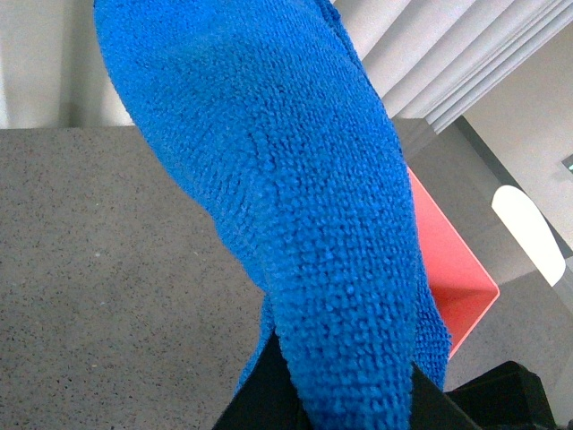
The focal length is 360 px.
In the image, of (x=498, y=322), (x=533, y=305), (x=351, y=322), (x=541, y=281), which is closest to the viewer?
(x=351, y=322)

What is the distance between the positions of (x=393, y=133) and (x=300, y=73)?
0.03 m

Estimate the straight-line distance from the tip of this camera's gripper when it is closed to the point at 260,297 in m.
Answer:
0.37

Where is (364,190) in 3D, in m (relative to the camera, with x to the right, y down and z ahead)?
(0.017, -0.006, 0.075)

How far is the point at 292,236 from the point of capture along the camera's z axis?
68 mm

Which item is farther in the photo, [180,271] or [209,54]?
[180,271]

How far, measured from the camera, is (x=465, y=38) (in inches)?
29.84

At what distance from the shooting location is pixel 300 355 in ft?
0.21

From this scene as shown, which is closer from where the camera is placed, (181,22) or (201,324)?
(181,22)

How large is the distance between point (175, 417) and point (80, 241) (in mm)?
208

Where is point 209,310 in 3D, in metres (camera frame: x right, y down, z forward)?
(-0.090, 0.105, 0.418)

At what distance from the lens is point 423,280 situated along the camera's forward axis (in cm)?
9.6

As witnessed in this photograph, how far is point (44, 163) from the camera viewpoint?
41.1 cm

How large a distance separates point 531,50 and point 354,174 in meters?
1.15

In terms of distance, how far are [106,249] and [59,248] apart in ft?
0.14

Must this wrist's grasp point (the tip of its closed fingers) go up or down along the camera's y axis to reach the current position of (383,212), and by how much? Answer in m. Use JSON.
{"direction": "up", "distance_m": 0.023}

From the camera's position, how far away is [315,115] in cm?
8.5

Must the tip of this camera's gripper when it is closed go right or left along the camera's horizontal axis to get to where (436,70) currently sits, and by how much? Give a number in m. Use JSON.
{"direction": "right", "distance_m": 0.345}

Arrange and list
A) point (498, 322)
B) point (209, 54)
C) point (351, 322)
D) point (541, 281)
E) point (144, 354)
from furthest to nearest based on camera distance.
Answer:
point (541, 281), point (498, 322), point (144, 354), point (209, 54), point (351, 322)

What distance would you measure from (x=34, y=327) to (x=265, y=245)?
0.35 metres

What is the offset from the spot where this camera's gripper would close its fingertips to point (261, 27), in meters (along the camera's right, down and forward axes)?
(-0.016, -0.079, 0.005)

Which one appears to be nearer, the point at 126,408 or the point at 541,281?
the point at 126,408

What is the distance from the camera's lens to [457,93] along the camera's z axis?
41.73 inches

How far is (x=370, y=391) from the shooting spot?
62mm

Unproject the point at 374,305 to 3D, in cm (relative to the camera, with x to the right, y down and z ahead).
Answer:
(1.6, 1.6, 6.5)

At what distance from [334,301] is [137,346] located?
35.1 cm

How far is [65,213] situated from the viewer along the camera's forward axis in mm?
392
